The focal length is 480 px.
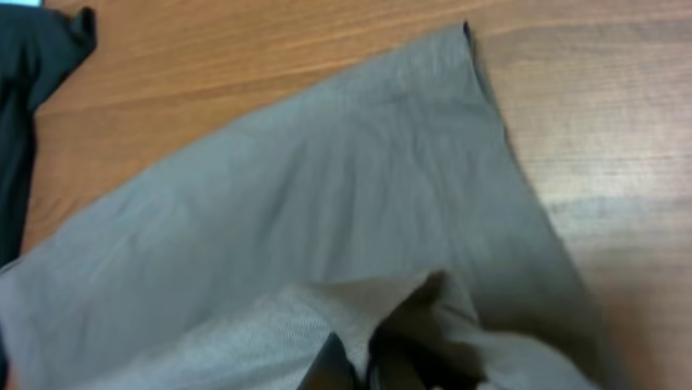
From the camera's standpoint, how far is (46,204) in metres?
0.501

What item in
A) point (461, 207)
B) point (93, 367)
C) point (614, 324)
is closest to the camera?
point (614, 324)

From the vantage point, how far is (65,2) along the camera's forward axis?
1.728 ft

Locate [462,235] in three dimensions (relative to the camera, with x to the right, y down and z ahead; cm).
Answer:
(7.1, 2.4, 28.9)

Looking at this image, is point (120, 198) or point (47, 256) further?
point (47, 256)

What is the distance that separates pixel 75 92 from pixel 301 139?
0.293 m

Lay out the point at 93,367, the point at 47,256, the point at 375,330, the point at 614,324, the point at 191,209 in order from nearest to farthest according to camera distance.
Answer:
the point at 375,330 → the point at 614,324 → the point at 191,209 → the point at 93,367 → the point at 47,256

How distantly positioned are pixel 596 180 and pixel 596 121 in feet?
0.109

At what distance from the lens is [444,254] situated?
0.291m

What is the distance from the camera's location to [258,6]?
1.282 feet

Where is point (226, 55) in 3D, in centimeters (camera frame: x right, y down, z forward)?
(-10.0, -11.7, 40.1)

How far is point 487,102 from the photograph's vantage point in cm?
29.1

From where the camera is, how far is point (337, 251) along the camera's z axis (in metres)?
0.330

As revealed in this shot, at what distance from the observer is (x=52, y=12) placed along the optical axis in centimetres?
50.8

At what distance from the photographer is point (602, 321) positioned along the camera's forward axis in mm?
251

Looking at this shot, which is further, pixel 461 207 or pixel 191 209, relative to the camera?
pixel 191 209

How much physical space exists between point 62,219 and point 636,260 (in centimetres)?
49.5

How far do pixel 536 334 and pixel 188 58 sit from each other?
1.161ft

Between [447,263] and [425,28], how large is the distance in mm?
156

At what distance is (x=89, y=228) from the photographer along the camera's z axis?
456 millimetres

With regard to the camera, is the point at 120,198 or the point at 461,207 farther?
the point at 120,198

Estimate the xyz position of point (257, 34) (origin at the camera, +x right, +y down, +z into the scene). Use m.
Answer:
(-0.072, -0.130, 0.387)

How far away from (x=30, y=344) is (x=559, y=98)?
51.3 centimetres
